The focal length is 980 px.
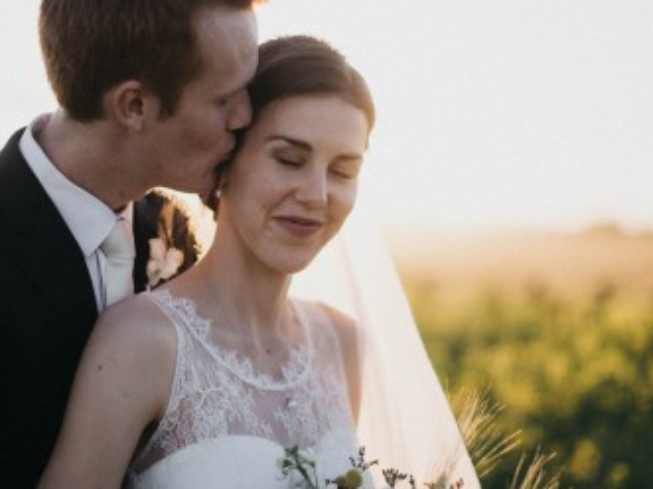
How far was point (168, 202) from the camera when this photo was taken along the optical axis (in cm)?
364

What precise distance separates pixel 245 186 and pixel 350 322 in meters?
0.85

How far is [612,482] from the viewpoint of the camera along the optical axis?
25.0 feet

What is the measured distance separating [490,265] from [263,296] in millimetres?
27929

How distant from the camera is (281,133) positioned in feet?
9.86

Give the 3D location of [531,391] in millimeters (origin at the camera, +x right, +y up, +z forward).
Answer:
(2015, -1448, 9846)

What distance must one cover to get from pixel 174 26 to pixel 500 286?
13.0 metres

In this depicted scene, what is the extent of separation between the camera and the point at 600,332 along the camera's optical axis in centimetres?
1218

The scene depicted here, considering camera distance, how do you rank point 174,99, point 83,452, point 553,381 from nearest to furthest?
point 83,452, point 174,99, point 553,381

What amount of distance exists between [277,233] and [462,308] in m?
10.8

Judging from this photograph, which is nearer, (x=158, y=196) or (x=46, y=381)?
(x=46, y=381)

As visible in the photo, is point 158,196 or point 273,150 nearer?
point 273,150

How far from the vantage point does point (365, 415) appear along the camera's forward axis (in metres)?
3.77

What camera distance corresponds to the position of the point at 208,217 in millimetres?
3626

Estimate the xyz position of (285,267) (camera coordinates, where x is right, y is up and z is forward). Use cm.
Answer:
(-13, -7, 307)

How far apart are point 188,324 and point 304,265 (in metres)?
0.44

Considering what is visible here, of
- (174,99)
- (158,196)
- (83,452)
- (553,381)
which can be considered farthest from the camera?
(553,381)

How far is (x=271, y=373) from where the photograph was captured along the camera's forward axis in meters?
3.09

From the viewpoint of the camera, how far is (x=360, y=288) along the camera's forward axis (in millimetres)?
3888

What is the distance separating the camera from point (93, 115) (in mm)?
2987

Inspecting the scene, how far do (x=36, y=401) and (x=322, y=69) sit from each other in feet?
4.31

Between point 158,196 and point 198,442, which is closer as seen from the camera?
point 198,442

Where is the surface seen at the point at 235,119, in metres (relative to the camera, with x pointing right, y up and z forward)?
(-0.28, 0.39, 3.04)
